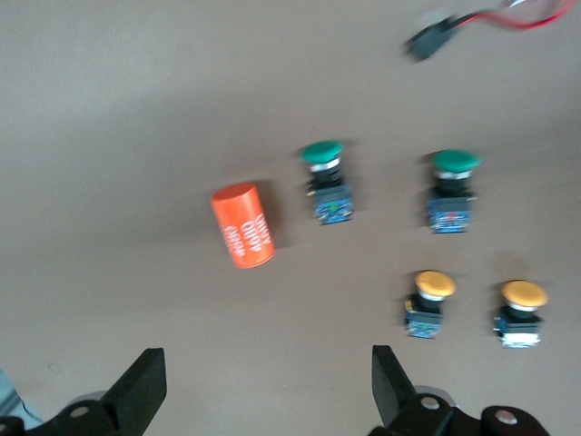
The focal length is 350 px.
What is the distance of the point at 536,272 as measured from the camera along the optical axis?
1.299 feet

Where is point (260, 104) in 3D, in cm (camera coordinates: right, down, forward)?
(-3.2, -11.4, 34.0)

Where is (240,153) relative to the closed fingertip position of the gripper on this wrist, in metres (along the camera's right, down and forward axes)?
(-0.045, -0.133, 0.201)

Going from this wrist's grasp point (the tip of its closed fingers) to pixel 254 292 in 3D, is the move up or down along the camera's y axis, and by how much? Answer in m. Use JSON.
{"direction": "down", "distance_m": 0.026}

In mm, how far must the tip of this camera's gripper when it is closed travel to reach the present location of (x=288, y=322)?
303

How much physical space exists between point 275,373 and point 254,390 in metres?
0.051

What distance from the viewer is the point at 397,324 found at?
0.447 meters

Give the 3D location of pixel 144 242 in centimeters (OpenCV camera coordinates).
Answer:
(-18.0, 2.5, 42.5)

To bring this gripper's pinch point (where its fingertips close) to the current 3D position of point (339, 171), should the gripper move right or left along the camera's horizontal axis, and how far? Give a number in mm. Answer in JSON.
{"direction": "right", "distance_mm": 57}

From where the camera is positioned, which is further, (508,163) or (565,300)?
(565,300)

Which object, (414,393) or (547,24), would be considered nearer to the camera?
(414,393)

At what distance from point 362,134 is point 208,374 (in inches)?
16.03

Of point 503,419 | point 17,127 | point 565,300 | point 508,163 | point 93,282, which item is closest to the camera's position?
point 503,419

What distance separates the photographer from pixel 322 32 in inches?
12.09

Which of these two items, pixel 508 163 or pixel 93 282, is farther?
pixel 93 282

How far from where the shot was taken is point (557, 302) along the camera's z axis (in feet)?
1.350

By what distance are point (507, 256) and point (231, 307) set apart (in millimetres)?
336

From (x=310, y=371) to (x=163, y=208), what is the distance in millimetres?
302

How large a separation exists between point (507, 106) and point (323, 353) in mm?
363

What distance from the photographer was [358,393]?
510 mm

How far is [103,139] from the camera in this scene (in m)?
0.370

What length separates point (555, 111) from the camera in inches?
12.54

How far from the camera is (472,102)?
0.321m

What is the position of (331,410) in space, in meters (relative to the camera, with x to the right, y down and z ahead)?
(0.058, 0.286, 0.531)

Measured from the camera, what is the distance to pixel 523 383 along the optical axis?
473 mm

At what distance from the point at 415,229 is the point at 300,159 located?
0.147 metres

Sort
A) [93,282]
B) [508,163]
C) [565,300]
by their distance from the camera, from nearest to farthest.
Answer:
[508,163]
[565,300]
[93,282]
